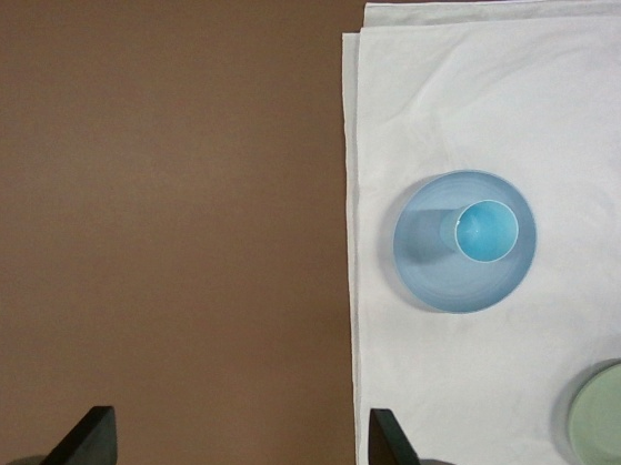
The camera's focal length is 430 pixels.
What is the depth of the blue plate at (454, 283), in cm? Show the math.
True span ≈ 19.8 cm
Edges: (393, 241), (536, 241)
Span in the image = 536 - 393 = 143 px
Distance from the camera = focal length * true span / span in the image = 430 * 19.8 / 143 = 59.5 cm
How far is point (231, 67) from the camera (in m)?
0.589
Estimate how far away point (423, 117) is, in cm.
59.0
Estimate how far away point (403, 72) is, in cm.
58.2
